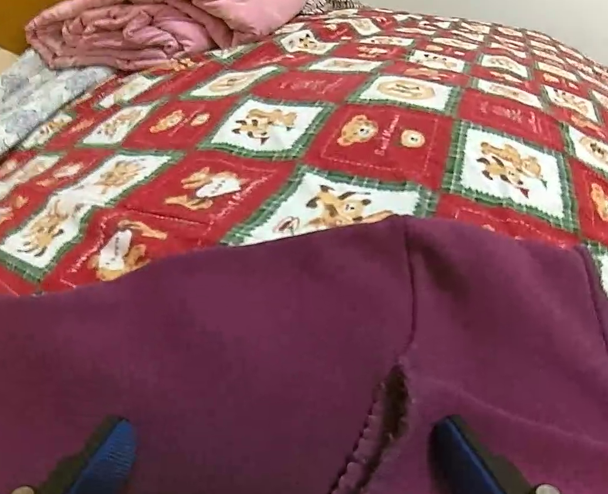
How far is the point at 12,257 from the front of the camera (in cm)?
19.2

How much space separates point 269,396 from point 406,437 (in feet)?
0.151

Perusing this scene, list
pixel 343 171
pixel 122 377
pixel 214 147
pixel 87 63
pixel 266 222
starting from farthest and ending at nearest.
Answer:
1. pixel 87 63
2. pixel 214 147
3. pixel 343 171
4. pixel 266 222
5. pixel 122 377

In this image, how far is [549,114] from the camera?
0.286 m

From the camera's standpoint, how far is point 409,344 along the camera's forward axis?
0.386 feet

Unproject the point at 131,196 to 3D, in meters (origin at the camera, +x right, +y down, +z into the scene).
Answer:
(-0.118, -0.039, 0.228)

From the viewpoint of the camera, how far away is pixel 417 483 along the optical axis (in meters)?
0.084

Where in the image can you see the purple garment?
(233,362)

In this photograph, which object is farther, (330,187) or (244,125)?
(244,125)

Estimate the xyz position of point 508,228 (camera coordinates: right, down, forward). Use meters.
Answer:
(0.112, -0.015, 0.175)

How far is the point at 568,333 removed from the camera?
0.112 m

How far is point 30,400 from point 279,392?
10.7 cm

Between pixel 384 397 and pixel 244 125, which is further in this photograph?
pixel 244 125

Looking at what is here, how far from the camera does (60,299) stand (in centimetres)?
13.7

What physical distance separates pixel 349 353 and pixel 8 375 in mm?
151

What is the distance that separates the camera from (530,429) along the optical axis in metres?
0.090

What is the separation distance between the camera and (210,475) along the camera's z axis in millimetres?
89
